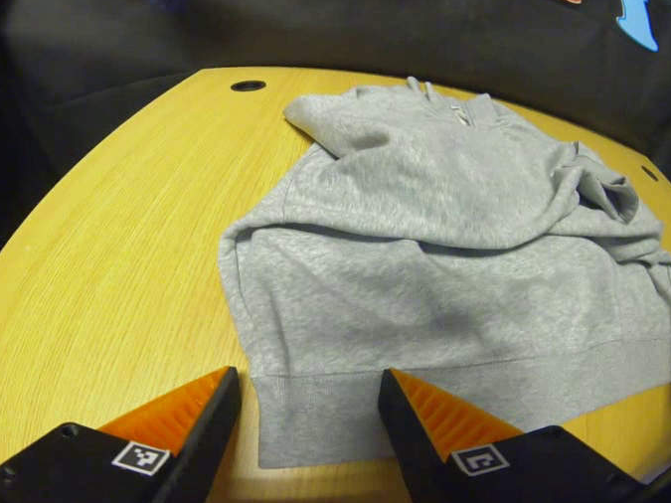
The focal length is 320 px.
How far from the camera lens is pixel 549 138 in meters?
0.328

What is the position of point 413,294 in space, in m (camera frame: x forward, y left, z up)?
(0.175, -0.044, -0.028)

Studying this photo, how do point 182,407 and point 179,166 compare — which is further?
point 179,166

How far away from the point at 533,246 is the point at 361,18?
0.475 meters

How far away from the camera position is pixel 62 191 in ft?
0.743

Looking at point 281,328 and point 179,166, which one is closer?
point 281,328

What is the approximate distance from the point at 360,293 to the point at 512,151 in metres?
0.264

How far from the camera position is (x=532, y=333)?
0.523 ft

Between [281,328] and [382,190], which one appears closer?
[281,328]

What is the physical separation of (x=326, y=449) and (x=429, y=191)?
184mm

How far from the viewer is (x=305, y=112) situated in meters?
0.280

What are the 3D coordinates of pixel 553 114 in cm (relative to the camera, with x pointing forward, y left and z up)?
(49.7, -46.8, 32.1)

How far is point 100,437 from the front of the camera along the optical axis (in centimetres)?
5.9

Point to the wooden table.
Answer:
(89, 282)

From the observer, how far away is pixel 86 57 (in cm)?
33.8

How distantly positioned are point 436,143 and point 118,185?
0.921 ft

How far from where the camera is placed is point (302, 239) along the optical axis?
19.8cm

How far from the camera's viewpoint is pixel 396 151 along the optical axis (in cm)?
21.0
